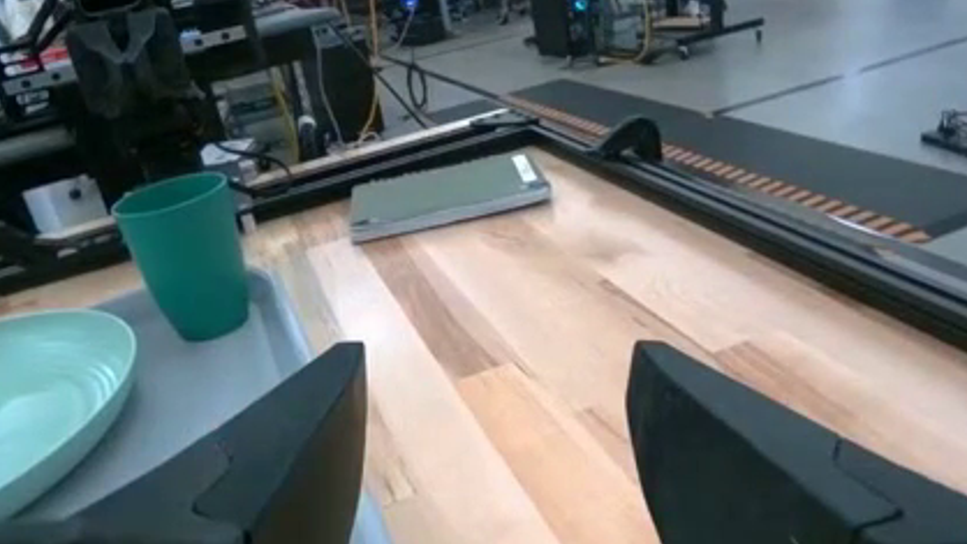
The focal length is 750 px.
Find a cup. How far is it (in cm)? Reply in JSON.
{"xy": [174, 216], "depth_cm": 48.9}
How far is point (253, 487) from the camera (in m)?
0.065
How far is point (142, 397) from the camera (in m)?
0.477
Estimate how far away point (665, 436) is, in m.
0.089
